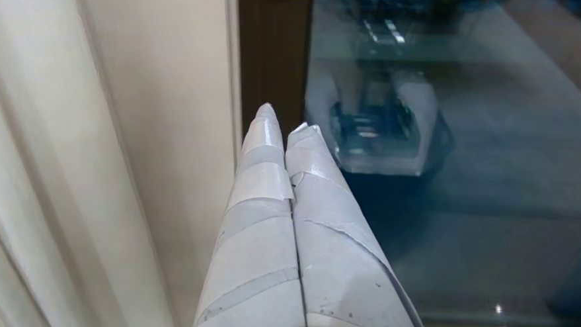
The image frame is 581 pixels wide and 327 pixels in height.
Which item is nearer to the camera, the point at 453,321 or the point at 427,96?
the point at 427,96

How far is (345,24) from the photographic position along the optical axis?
2.278ft

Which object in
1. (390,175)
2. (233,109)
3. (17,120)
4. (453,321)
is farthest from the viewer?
(453,321)

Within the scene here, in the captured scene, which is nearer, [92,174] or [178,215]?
[92,174]

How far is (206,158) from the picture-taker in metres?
0.677

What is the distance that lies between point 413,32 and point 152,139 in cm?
44.4

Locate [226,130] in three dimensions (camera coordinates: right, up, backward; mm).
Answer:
(-97, 49, -640)

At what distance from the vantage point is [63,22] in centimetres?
40.9

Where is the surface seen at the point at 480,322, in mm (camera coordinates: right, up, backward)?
(545, -460, -1285)

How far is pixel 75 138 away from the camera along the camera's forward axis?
1.599ft

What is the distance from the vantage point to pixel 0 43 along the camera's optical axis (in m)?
0.394

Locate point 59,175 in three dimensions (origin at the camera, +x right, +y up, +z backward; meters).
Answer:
(-0.290, -0.015, -0.512)

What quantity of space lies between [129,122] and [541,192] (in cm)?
84.5

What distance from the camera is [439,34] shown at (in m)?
0.711

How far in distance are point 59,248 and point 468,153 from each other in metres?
0.756

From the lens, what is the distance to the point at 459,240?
107.0 centimetres

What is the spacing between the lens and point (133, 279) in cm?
69.2

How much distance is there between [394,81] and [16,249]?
64.0 cm

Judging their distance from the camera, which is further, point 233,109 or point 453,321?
point 453,321

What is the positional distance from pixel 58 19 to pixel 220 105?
248 millimetres

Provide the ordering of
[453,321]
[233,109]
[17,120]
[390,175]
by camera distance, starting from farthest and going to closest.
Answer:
1. [453,321]
2. [390,175]
3. [233,109]
4. [17,120]

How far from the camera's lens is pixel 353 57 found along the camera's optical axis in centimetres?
73.4

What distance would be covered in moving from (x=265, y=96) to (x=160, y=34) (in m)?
0.233
